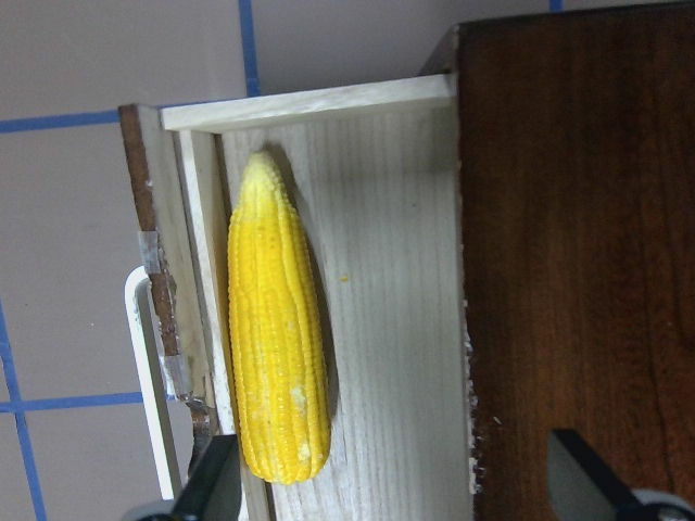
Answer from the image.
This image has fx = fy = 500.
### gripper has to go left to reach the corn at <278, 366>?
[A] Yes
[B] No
A

